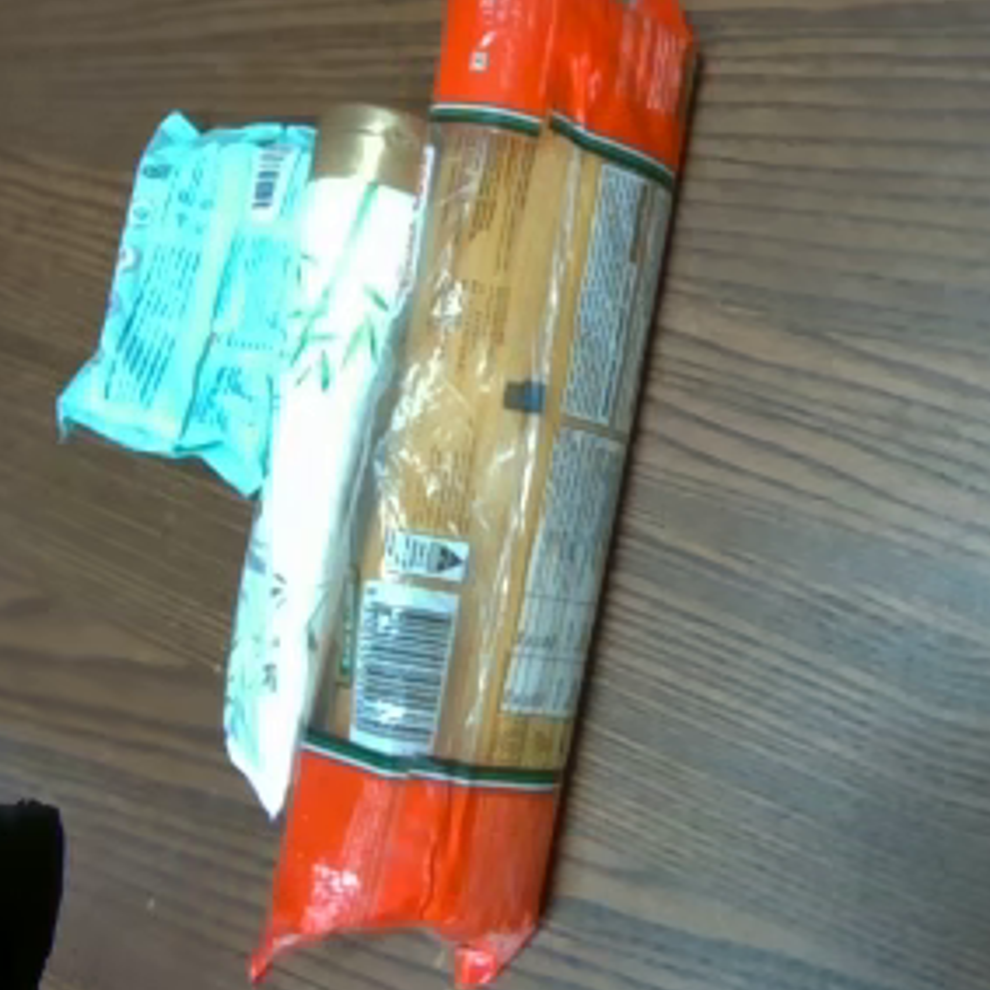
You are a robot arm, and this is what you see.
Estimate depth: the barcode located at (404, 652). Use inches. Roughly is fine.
Somewhere near 12 inches.

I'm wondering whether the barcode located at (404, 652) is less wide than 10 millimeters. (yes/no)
no

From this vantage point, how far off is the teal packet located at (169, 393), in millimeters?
Somewhere near 381 millimeters.

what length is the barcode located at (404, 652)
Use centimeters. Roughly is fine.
around 4 centimeters

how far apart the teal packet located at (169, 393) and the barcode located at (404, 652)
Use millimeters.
About 140 millimeters, straight-line.

